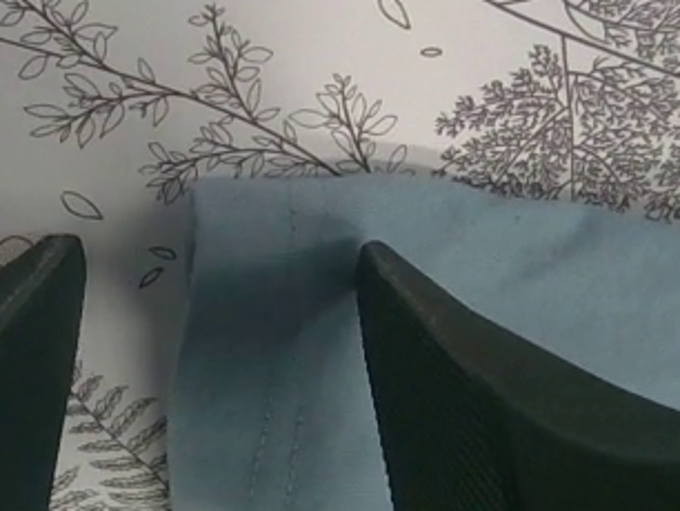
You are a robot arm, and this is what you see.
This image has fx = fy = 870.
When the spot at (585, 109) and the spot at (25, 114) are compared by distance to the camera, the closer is the spot at (25, 114).
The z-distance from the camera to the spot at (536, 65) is 16.2 cm.
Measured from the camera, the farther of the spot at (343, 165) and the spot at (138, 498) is the spot at (138, 498).
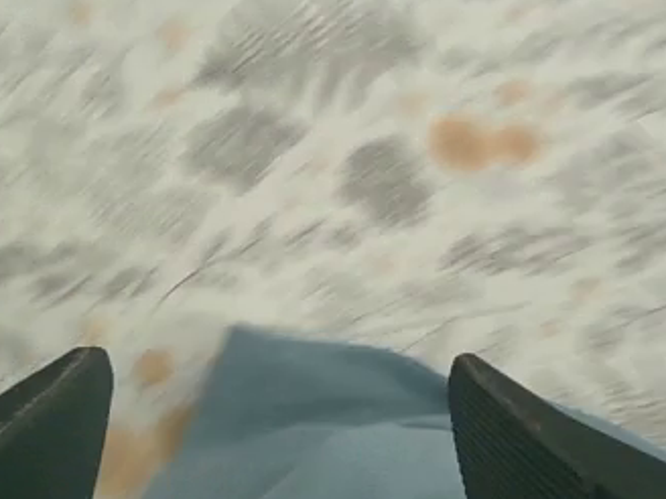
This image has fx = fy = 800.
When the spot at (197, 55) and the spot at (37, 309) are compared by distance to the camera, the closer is the spot at (37, 309).
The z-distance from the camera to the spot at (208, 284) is 44.2 cm.
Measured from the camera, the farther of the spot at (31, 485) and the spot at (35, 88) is the spot at (35, 88).
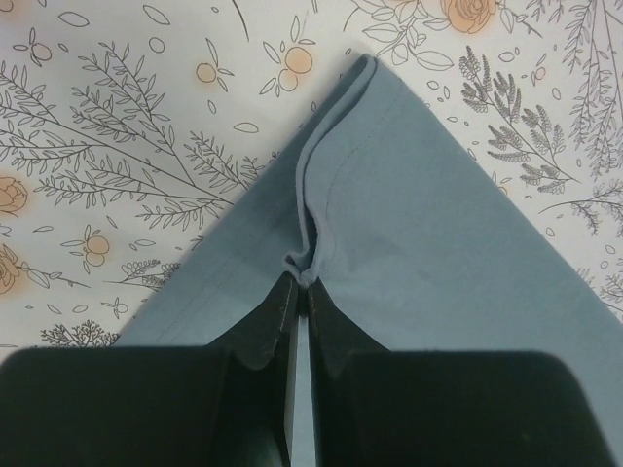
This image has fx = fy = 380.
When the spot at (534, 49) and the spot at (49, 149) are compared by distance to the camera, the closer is the spot at (49, 149).
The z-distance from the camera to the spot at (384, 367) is 3.3 cm.
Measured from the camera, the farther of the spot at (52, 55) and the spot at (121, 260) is the spot at (121, 260).
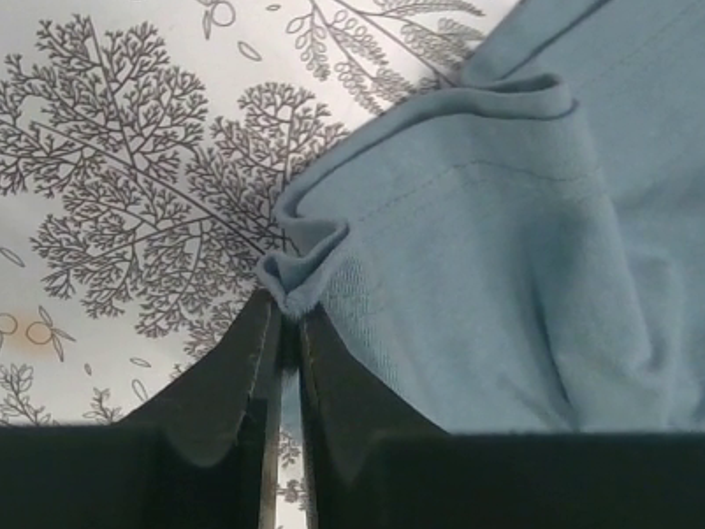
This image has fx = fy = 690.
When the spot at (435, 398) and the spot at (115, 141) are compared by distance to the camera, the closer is the spot at (115, 141).
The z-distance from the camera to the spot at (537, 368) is 21.4 cm.
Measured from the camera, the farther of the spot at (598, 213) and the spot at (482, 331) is the spot at (482, 331).
